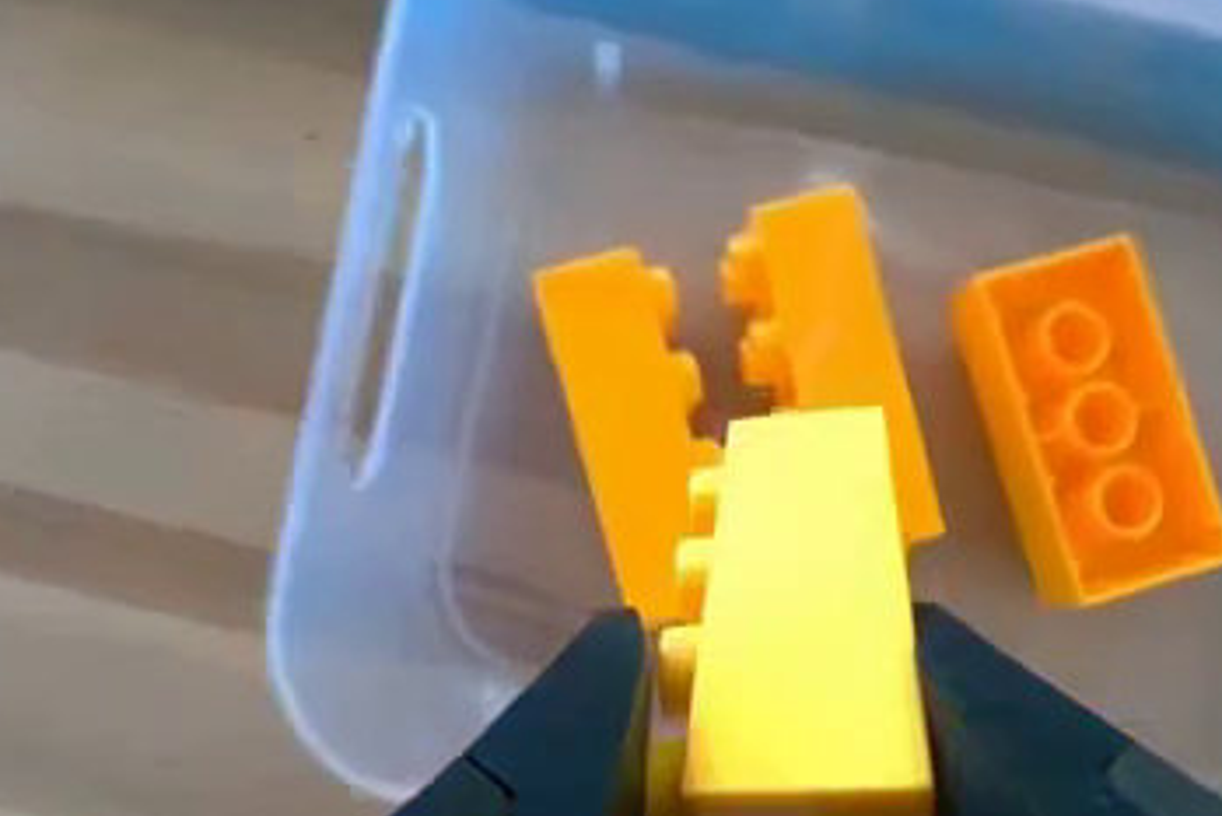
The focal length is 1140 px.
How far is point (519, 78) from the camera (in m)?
0.235
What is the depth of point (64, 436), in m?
0.227
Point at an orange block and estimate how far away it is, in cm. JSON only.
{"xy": [1062, 337], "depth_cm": 21.4}
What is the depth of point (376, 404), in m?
0.231
